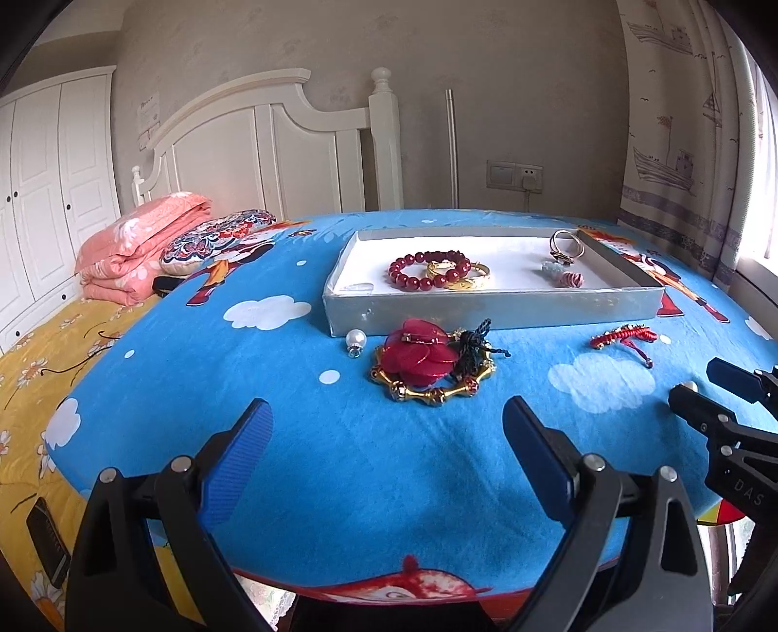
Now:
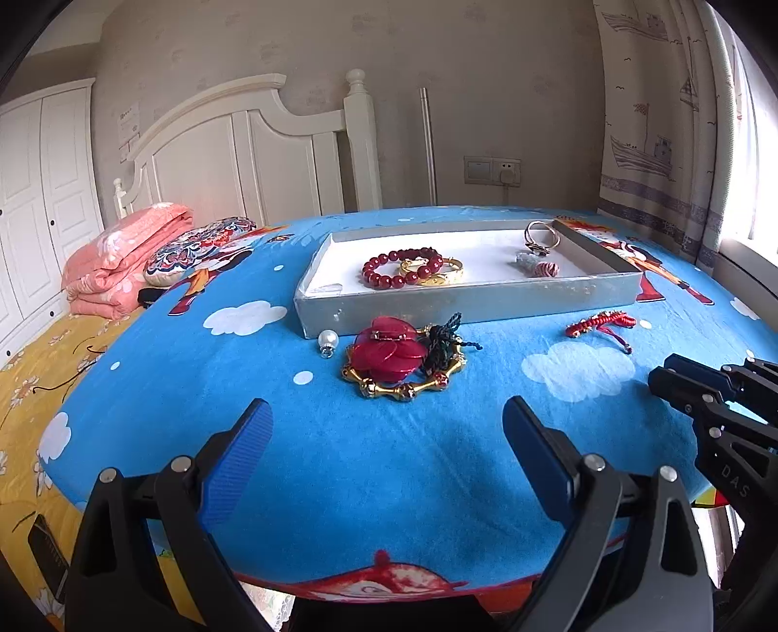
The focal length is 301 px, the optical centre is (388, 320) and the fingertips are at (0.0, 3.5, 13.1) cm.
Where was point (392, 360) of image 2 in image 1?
[423, 364]
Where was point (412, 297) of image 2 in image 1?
[440, 301]
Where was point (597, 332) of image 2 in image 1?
[620, 345]
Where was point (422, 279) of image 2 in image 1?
[450, 283]
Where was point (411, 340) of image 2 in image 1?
[442, 344]
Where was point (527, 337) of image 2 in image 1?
[553, 347]
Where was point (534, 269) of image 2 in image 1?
[559, 278]
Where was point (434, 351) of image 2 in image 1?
[464, 357]
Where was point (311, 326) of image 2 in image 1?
[339, 324]
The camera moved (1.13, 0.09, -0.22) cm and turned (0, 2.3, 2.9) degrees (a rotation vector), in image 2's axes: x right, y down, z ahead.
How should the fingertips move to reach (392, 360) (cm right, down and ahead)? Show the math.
Match in image 1: (423, 364)
Lens distortion: small
Without the rotation = (423, 364) rotated by (0, -2.3, -2.9) degrees = (413, 362)
Disparity in x = 413 − 392 = 21 px
Pixels from centre = 413 − 388 = 25 px
Depth = (focal length × move right − pixels from centre × move ahead) ÷ disparity = (301 × 1.13 − 25 × (-0.22)) ÷ 21 = (340.13 − (-5.5)) ÷ 21 = 345.63 ÷ 21 = 16.5 cm
Right of the camera = (x − centre x) × depth ÷ focal length = (392 − 388) × 16.5 ÷ 301 = 0.2 cm
Down from the camera = (y − centre y) × depth ÷ focal length = (360 − 320) × 16.5 ÷ 301 = 2.2 cm
Offset = (right, down, depth) − fingertips = (0.2, 2.2, 16.5) − (0.0, 3.5, 13.1) = (0.2, -1.3, 3.4) cm
Between the fingers? no
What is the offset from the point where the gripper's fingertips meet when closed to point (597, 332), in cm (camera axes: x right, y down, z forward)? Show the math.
Match in image 1: (620, 345)
Lens distortion: too large to triangulate
Estimated depth ≈ 18.5 cm
Right of the camera ≈ 15.7 cm
Down from the camera ≈ 0.9 cm
Offset = (right, down, depth) − fingertips = (15.7, 0.9, 18.5) − (0.0, 3.5, 13.1) = (15.7, -2.6, 5.4) cm
Between the fingers? no
